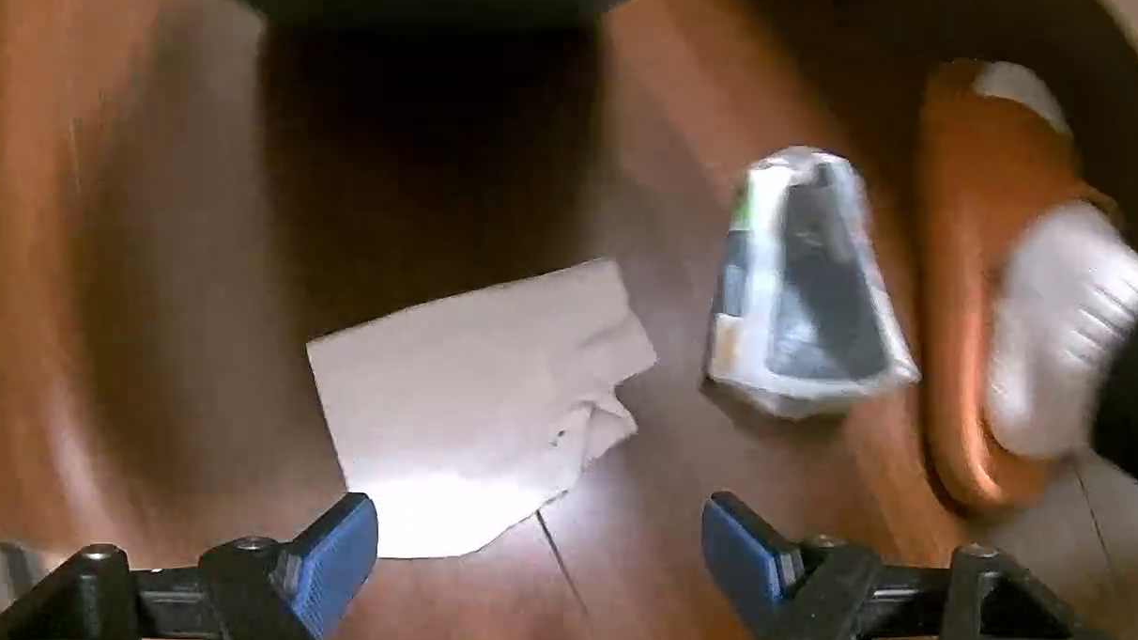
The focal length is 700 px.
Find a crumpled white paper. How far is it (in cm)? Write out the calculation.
Pixel: (477, 391)
Edge pixels: (340, 464), (655, 358)
Size in pixels = √((655 - 340)² + (464 - 358)²) = 332 px
Real size ≈ 13.3 cm
Depth = focal length · real size / size in pixels = 700 · 13.3 / 332 = 28.0 cm
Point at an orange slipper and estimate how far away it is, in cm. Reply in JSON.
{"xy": [969, 296], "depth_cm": 28.6}
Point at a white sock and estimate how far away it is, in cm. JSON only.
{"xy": [1055, 331], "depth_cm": 24.3}
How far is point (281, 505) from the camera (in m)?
0.246
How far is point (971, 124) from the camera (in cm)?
30.4
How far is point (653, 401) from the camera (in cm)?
28.3
